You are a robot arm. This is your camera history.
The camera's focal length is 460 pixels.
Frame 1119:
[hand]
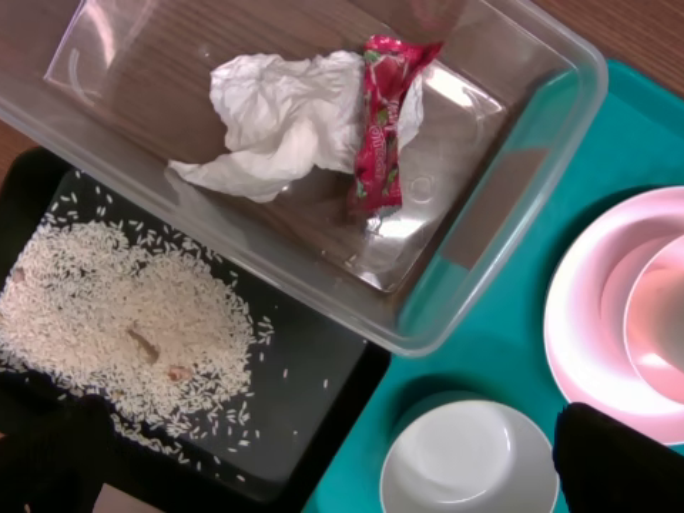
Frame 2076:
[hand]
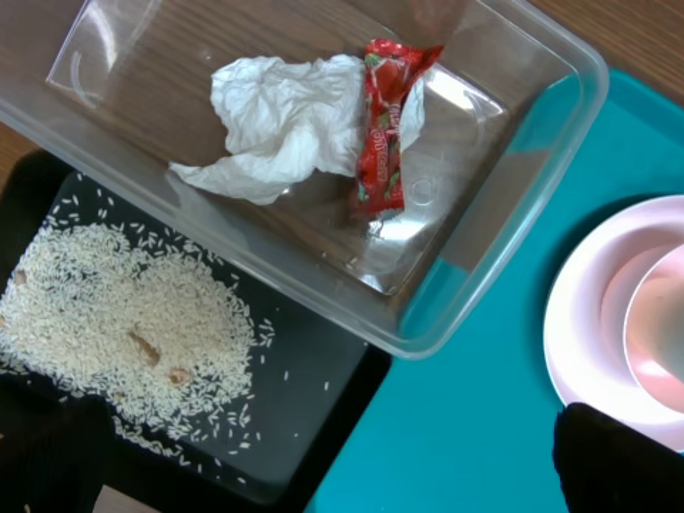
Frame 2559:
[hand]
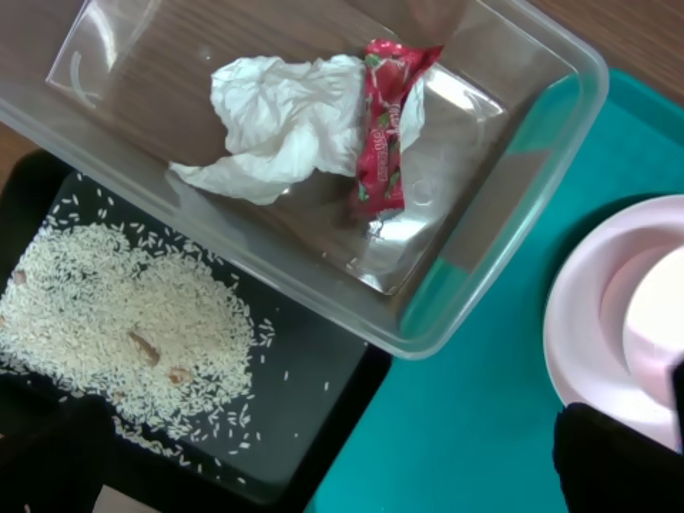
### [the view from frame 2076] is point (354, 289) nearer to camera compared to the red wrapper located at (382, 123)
no

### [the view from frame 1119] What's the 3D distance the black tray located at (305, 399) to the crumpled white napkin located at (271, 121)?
20.1 cm

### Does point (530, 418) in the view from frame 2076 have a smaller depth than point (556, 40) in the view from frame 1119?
no

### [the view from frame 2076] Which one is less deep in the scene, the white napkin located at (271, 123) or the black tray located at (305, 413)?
the white napkin

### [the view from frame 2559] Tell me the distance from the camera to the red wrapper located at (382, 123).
26.8 cm

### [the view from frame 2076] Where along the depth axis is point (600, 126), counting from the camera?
32.8 cm

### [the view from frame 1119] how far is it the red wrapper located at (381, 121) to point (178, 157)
14.6 cm

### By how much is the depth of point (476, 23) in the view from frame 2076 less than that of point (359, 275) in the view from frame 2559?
8.5 cm

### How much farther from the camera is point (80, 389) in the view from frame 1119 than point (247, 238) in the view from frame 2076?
5.8 cm

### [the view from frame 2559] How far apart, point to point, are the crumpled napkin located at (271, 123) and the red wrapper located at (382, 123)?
7.0 cm

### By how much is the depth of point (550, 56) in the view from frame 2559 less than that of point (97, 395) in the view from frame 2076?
10.0 cm

